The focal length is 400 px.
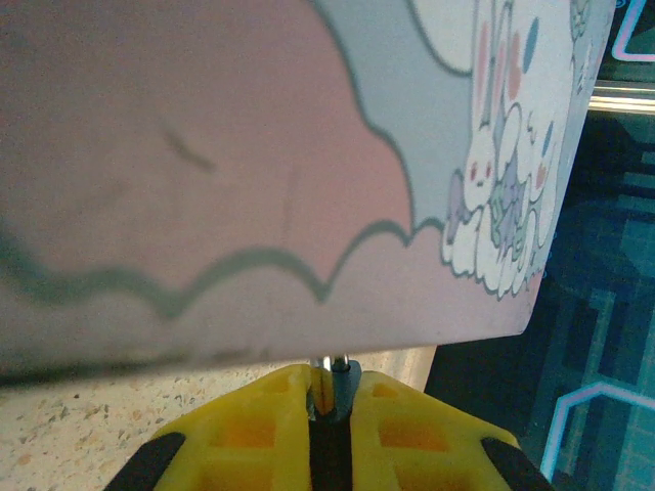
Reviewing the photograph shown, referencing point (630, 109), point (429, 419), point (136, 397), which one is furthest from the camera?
point (630, 109)

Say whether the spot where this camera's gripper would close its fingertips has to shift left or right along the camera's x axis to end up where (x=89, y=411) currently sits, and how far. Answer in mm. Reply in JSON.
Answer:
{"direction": "left", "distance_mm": 64}

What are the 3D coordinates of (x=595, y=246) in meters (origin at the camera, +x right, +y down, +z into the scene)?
(0.467, 0.002, 0.688)

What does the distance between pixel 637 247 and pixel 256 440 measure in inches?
31.46

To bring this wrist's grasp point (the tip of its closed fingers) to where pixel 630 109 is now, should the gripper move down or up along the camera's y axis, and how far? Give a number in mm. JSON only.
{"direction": "up", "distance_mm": 275}

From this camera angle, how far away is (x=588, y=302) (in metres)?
0.670

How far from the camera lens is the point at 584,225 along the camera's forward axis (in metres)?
0.702

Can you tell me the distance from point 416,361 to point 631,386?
0.376 meters

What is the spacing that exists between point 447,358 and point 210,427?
0.728m

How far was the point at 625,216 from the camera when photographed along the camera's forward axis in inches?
26.83

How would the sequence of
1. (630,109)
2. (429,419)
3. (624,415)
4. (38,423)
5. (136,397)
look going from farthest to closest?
1. (630,109)
2. (624,415)
3. (136,397)
4. (38,423)
5. (429,419)

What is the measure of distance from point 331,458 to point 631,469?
2.488 feet

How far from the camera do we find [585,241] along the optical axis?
0.695m

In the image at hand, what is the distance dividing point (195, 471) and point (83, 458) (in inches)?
2.92

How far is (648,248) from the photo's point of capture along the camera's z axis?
25.90 inches

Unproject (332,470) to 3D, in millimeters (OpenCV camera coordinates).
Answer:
(1, 37, 65)

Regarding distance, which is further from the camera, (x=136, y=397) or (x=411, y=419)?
(x=136, y=397)

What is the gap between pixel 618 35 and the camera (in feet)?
2.022

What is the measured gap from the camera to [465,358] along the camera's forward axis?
71.8 centimetres

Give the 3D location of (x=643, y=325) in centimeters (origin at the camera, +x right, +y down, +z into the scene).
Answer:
(50.7, 13.0, 63.3)

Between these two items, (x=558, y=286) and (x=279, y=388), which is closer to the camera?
(x=279, y=388)

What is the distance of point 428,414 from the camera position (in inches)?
2.73

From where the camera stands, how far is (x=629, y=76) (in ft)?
2.225

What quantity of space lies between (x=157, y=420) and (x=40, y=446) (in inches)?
1.43

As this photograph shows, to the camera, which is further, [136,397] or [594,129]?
[594,129]

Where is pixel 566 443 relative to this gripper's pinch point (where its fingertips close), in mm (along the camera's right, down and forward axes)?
(382, 284, 538)

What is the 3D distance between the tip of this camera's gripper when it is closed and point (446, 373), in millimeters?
695
